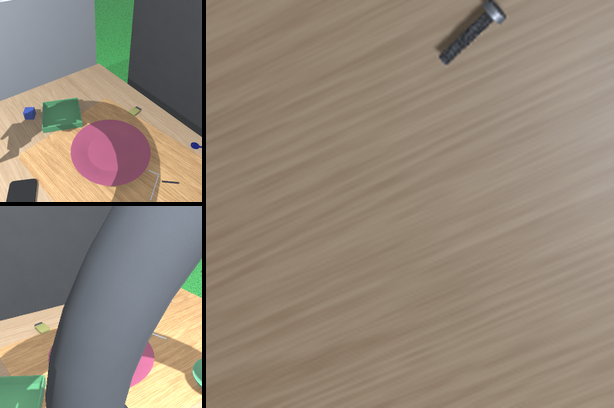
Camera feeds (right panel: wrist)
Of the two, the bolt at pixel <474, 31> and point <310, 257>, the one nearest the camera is the bolt at pixel <474, 31>.
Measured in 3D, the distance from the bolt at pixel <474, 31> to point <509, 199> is 0.06 meters.
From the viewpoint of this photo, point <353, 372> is 0.31 meters away.
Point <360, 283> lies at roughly 0.30 meters from the camera.
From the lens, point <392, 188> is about 0.28 meters away.
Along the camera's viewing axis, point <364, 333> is 0.31 meters out.
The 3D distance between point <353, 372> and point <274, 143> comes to 0.09 meters.
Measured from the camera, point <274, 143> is 0.27 meters away.
